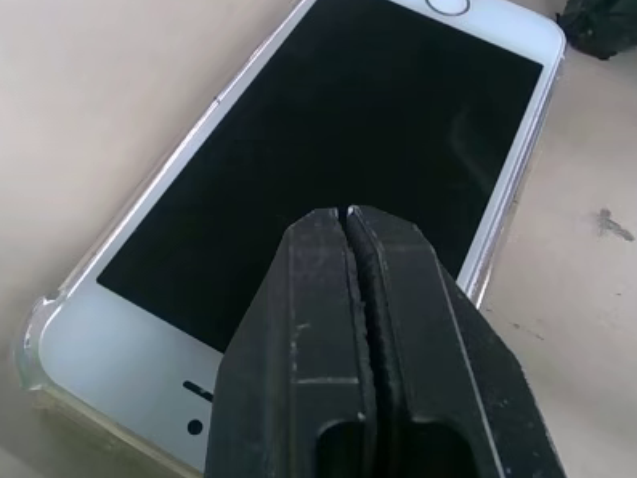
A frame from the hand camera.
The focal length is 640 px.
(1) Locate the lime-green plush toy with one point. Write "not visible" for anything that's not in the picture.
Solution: not visible
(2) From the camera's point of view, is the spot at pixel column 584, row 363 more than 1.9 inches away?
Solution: yes
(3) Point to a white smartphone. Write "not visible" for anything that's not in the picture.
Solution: column 337, row 140
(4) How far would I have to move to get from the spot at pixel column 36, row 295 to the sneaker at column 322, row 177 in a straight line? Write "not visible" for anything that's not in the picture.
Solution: not visible
